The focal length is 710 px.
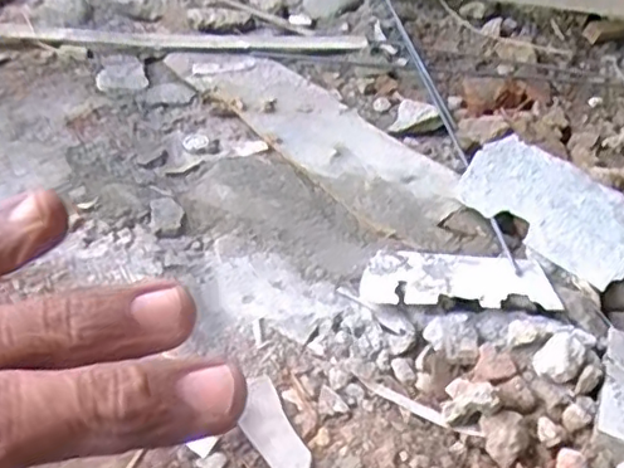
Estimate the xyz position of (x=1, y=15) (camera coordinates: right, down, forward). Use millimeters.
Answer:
(-569, -401, 1326)

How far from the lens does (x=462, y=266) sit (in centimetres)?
82.8

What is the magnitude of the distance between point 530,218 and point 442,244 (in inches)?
4.78

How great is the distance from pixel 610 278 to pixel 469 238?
0.568ft

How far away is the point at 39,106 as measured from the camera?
3.696 feet

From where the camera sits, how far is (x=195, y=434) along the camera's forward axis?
161 millimetres

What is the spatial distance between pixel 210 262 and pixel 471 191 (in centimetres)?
34.4

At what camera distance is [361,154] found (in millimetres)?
1004

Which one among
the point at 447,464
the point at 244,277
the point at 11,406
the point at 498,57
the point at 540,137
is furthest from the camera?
the point at 498,57

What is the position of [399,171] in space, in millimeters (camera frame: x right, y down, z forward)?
(121, -86, 975)

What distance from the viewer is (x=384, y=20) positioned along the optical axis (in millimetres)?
1302

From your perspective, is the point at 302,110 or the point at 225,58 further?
the point at 225,58

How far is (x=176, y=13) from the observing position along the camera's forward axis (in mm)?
1343

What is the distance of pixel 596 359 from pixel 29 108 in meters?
0.88

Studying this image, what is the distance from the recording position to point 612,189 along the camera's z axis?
3.001 feet

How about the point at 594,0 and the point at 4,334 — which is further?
the point at 594,0

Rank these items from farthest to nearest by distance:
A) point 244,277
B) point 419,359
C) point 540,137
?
point 540,137 > point 244,277 > point 419,359

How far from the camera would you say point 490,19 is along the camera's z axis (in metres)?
1.30

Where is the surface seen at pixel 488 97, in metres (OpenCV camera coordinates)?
(0.284, -0.219, 1.122)

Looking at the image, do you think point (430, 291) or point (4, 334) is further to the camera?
point (430, 291)

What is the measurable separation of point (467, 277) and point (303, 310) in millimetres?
192

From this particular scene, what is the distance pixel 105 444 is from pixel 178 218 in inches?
29.67

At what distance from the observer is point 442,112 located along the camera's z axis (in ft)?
3.59
